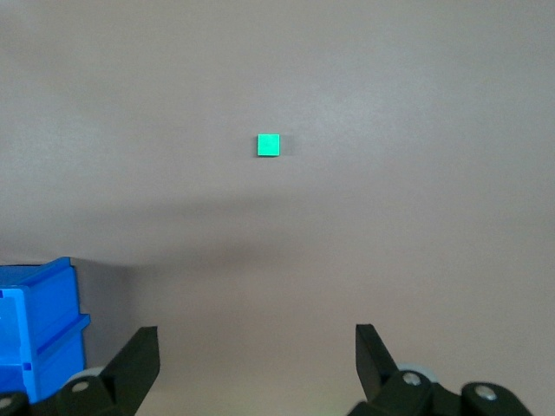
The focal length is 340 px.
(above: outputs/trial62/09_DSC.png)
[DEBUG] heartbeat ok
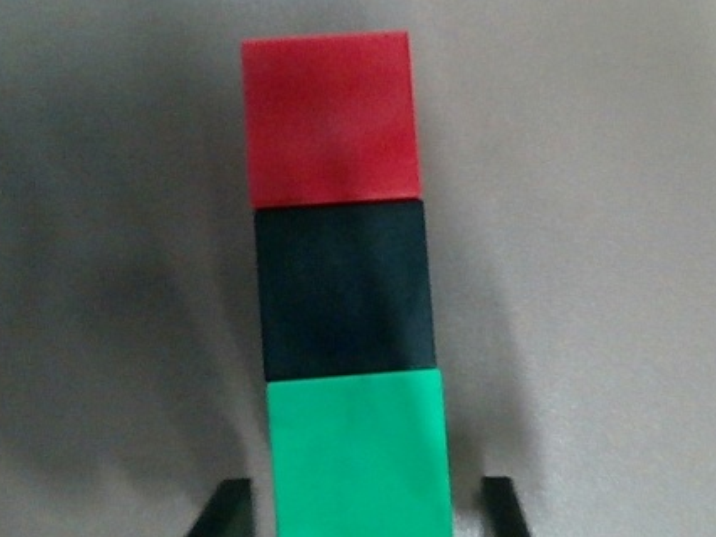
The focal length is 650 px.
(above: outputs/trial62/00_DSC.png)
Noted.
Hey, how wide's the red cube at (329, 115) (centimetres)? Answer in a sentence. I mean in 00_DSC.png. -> The red cube at (329, 115) is approximately 3.2 cm in width.
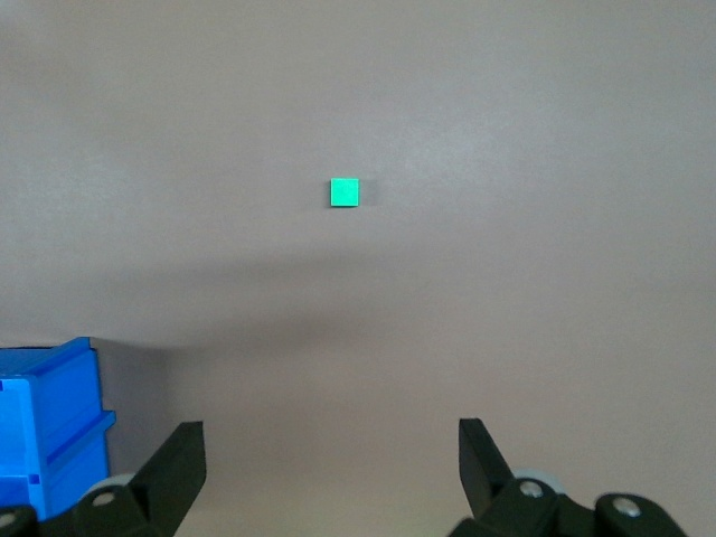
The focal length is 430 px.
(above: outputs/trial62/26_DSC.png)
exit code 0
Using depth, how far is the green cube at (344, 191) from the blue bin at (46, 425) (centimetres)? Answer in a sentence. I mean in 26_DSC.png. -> The Euclidean distance from the green cube at (344, 191) to the blue bin at (46, 425) measures 47.2 cm.
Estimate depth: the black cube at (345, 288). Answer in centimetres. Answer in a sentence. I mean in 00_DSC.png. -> The black cube at (345, 288) appears at a camera distance of 12.5 cm.
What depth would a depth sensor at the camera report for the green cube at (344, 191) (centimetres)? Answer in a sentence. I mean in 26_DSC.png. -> The range from the camera to the green cube at (344, 191) is 56.3 cm.
